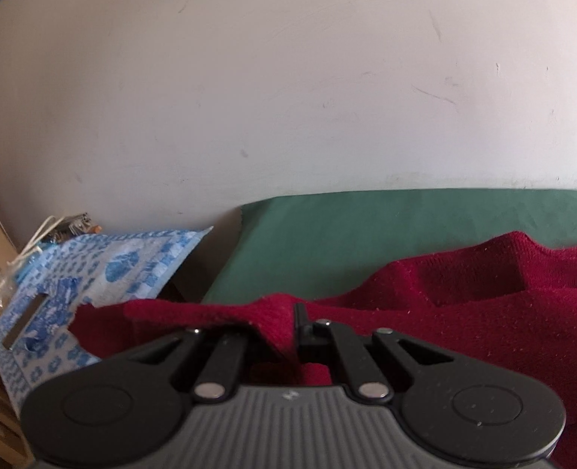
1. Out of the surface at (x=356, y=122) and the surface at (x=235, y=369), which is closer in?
The surface at (x=235, y=369).
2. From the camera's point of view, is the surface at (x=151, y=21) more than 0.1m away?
Yes.
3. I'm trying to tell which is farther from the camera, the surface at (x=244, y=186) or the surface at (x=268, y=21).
The surface at (x=244, y=186).
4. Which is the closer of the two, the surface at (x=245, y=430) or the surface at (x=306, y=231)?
The surface at (x=245, y=430).
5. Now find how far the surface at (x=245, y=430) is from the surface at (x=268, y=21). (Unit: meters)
0.398m.
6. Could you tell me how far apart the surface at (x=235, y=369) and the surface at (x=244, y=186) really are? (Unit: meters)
0.410m.
